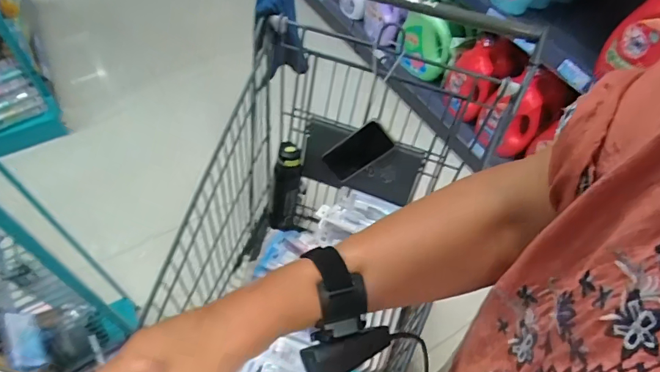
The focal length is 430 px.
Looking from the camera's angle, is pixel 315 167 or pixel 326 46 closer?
pixel 326 46

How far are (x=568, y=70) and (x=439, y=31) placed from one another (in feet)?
1.452

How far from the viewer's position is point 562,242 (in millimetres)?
262

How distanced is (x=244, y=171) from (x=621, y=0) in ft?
4.014

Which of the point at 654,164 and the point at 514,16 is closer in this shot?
the point at 654,164

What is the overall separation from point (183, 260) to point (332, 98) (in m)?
0.544

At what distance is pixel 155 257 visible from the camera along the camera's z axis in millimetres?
1499

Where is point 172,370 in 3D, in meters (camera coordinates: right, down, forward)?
(-0.105, 0.122, 0.283)

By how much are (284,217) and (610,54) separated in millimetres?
907

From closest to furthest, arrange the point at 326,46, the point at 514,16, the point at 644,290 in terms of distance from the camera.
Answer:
the point at 644,290, the point at 326,46, the point at 514,16

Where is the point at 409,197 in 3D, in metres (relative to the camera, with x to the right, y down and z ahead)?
(0.172, 0.024, 0.921)

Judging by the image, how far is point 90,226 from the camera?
180.2 cm

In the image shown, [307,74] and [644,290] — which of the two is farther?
[307,74]

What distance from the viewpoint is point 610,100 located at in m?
0.261

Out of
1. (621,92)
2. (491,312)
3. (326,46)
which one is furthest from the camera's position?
(326,46)

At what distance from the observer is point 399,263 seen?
323 millimetres

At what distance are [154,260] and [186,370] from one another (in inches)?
52.23

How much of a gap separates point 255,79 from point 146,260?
93.5 centimetres

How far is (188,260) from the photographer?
0.708 meters

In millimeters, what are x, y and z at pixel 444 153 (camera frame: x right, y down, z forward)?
(232, -65, 866)

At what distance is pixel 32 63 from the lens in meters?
1.574

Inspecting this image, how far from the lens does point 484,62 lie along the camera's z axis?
4.740 feet

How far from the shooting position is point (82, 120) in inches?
66.72
